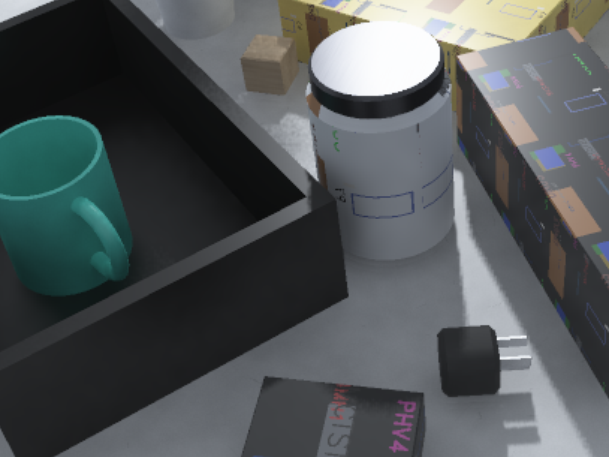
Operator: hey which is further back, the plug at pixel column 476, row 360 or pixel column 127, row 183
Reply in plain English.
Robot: Probably pixel column 127, row 183.
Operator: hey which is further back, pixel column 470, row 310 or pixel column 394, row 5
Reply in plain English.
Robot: Probably pixel column 394, row 5.
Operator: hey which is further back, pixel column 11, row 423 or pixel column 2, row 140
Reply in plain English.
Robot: Probably pixel column 2, row 140.
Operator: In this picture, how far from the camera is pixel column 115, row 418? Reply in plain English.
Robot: Roughly 553 mm from the viewpoint.
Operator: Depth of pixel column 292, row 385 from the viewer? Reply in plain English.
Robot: Looks like 522 mm.
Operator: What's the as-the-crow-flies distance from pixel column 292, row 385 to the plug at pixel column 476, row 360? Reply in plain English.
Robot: Close to 91 mm.
